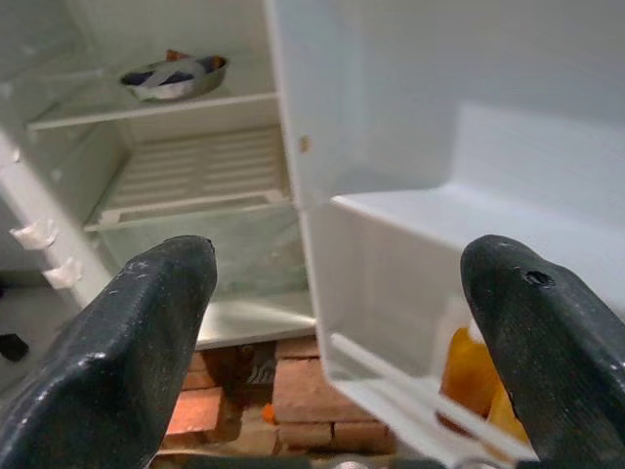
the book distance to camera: Book not visible.
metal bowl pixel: (x=177, y=77)
